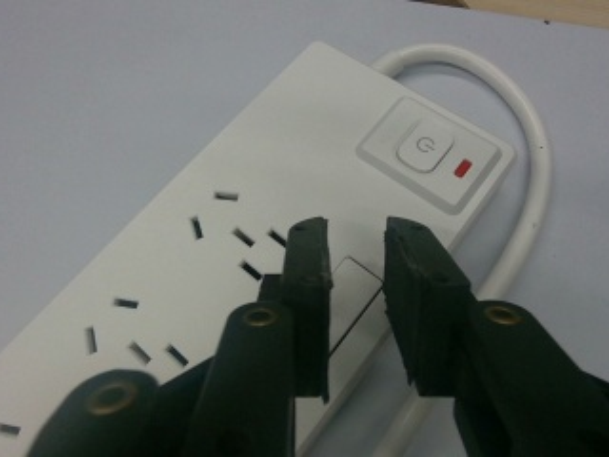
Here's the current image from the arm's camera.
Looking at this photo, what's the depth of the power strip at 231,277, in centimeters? Approximately 12.2 centimeters.
